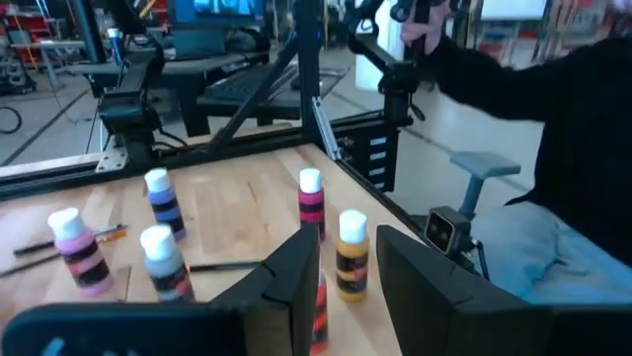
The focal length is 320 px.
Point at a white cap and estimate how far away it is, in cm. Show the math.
Position in the image: (352, 218)
Edges: (353, 210), (353, 243)
Size in the image = 243 - 210 = 33 px
Real size ~ 3.4 cm
Depth = focal length * real size / size in the image = 320 * 3.4 / 33 = 33.0 cm
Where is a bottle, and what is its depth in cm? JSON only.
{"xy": [75, 241], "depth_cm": 33.1}
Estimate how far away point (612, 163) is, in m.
0.47
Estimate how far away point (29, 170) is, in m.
0.65
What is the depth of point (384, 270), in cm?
9.5
